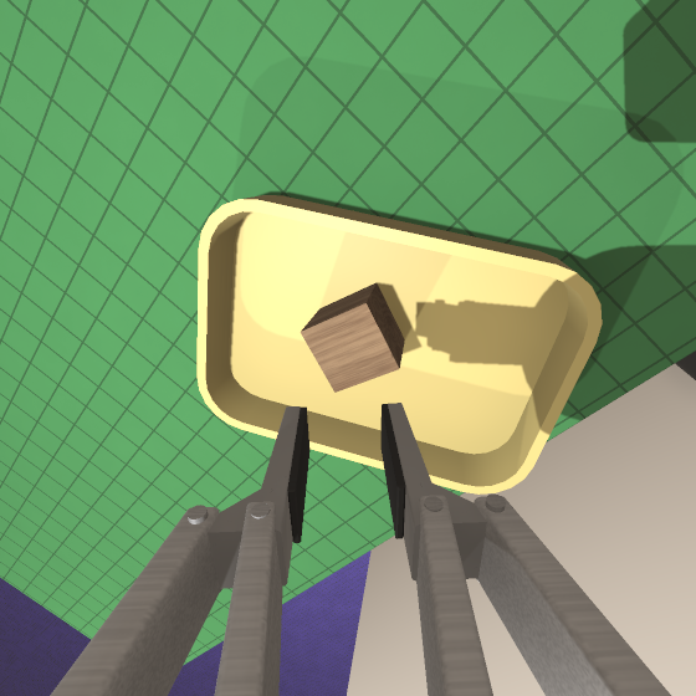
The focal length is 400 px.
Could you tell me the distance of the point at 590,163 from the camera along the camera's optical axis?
0.750 feet

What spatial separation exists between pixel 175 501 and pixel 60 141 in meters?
0.340

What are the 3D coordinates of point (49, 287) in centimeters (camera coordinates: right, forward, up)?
(-25.6, 34.0, 5.2)

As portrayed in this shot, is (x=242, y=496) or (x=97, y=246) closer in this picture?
(x=97, y=246)

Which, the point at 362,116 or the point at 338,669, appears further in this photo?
the point at 338,669

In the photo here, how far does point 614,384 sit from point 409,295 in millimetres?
156

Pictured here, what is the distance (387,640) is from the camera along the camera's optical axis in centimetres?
80.8

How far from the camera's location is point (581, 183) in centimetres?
23.3

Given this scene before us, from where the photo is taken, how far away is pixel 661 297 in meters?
0.249

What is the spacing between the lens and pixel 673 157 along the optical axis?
0.721 feet

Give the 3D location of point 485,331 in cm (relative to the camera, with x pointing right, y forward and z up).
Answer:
(9.6, 27.7, 1.2)

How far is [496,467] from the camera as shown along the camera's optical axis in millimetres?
297

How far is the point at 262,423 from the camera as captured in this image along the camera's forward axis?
1.018 feet

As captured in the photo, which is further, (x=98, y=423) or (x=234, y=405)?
(x=98, y=423)

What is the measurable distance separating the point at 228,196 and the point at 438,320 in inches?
6.71

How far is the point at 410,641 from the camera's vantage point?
0.759m

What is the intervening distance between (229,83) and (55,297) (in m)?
0.236
